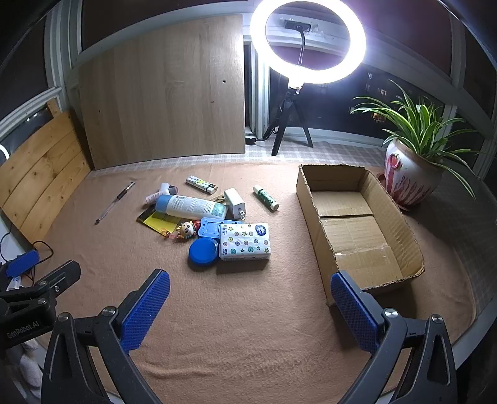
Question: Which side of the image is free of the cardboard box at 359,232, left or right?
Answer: left

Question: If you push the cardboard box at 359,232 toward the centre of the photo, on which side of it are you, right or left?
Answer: right

